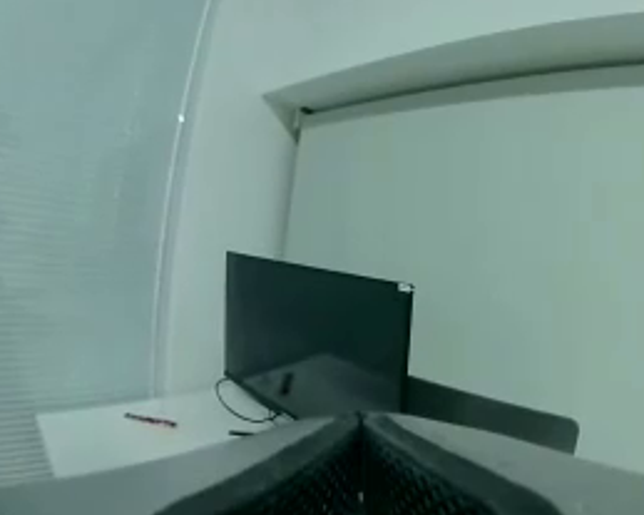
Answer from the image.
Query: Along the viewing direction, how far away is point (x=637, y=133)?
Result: 26.2 inches
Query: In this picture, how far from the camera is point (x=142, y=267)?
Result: 46.1 inches
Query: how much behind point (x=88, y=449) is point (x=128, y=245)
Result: 10.4 inches
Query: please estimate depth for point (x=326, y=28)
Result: 43.9 inches
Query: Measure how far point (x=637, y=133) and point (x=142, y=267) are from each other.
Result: 56.5 inches
